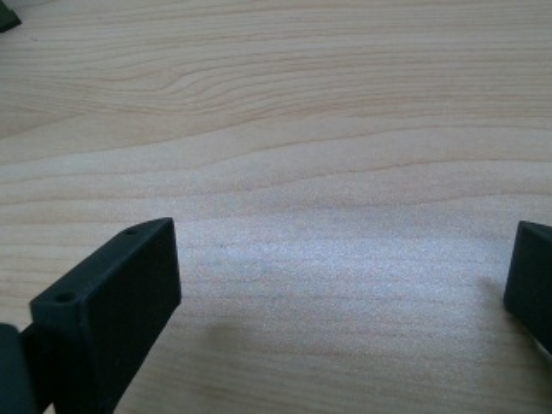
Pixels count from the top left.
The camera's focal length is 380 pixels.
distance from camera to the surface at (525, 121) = 11.2 cm
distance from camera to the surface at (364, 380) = 8.5 cm
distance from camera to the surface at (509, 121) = 11.4 cm
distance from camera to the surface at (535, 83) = 12.0 cm
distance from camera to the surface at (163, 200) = 12.5 cm
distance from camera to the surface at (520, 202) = 9.9 cm
